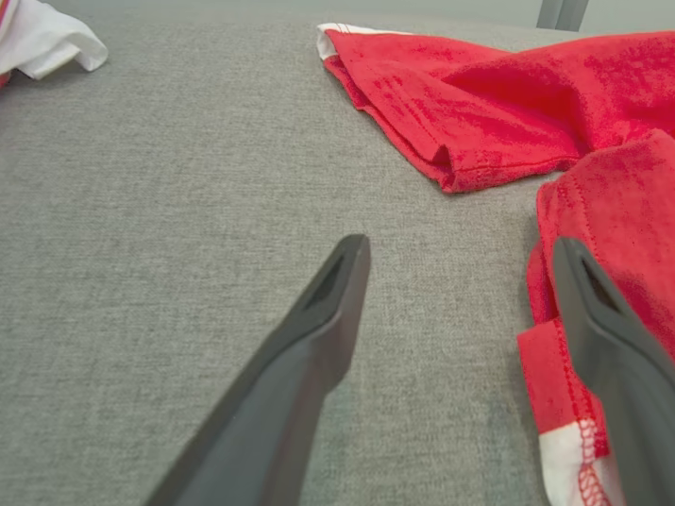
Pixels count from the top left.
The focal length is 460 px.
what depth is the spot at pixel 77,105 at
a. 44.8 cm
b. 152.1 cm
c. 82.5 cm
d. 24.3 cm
d
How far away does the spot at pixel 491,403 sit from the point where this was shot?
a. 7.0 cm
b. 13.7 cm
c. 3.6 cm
b
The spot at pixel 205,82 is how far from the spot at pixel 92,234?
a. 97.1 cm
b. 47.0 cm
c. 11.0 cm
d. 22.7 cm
c
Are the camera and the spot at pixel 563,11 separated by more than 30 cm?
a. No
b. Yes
b
